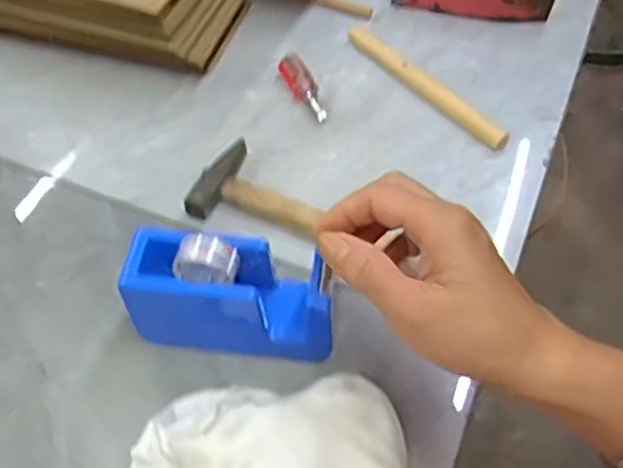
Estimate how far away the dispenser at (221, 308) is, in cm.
41.3
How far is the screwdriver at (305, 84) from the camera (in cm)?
57.6
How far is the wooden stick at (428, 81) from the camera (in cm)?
57.7
